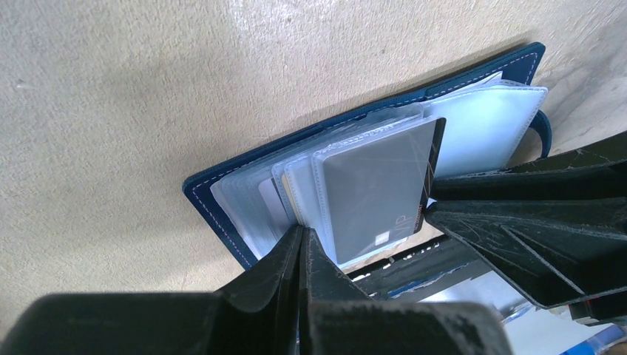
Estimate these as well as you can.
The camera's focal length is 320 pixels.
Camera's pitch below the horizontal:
40 deg
